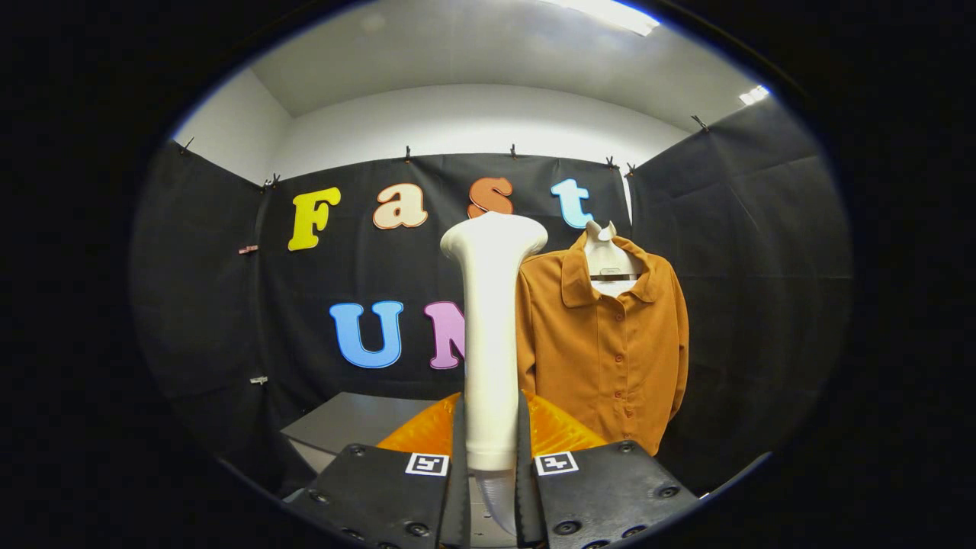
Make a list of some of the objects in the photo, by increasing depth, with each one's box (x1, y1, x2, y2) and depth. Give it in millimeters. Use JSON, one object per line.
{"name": "brown button-up shirt", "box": [516, 232, 689, 455], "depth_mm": 444}
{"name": "white mannequin torso", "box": [584, 220, 643, 297], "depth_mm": 494}
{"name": "yellow letter F", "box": [288, 188, 340, 251], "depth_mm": 859}
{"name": "blue letter U", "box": [329, 301, 403, 368], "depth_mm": 881}
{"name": "purple letter N", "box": [424, 301, 465, 369], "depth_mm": 966}

